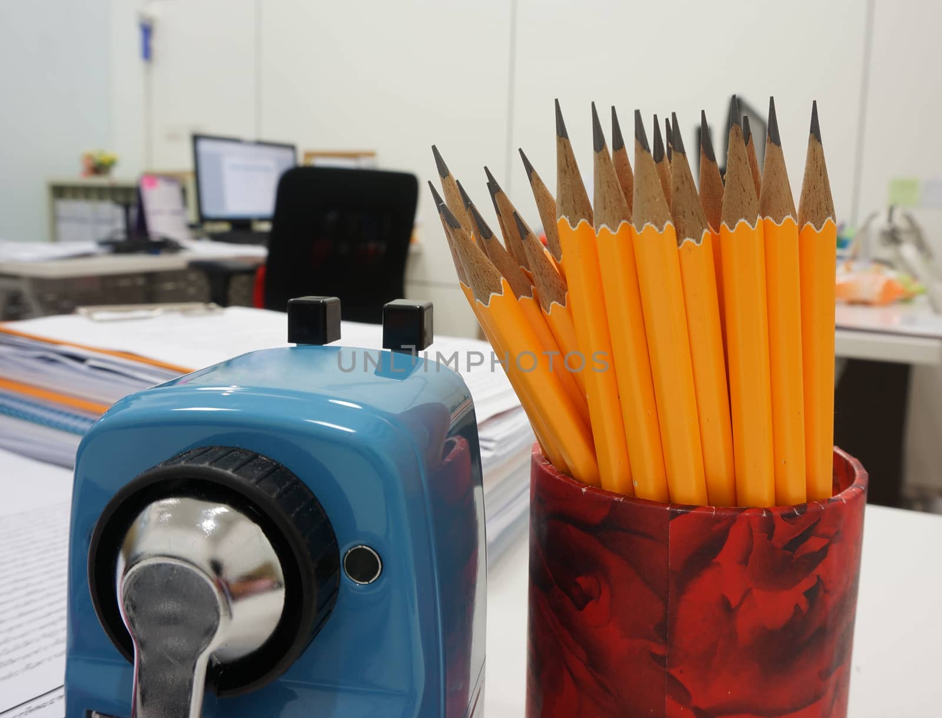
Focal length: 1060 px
**How far away does the pencil holder sit from the point where this was shot?
a) 12.9 centimeters
b) 22.8 centimeters
c) 70.8 centimeters
d) 40.2 centimeters**
b

**How wide is the bundle of yellow pencils, for grasping purposes?
a) 71.8 centimeters
b) 35.3 centimeters
c) 17.4 centimeters
d) 8.5 centimeters**
d

**need width of the yellow pencil at <783, 318>**
0.7 centimeters.

